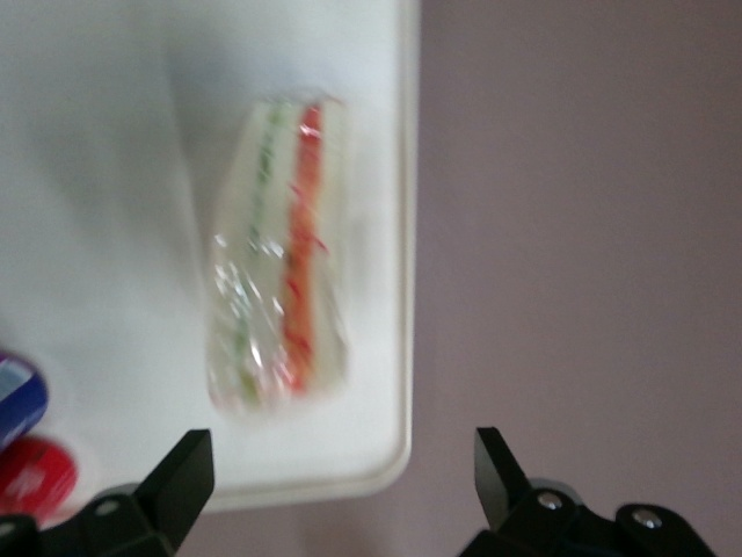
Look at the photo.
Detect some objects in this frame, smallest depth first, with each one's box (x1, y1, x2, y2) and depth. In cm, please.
1. plastic wrapped sandwich: [208, 99, 347, 414], 17.6 cm
2. white plastic tray: [0, 0, 417, 515], 21.6 cm
3. blue can: [0, 352, 49, 450], 23.6 cm
4. red can: [0, 436, 78, 523], 24.6 cm

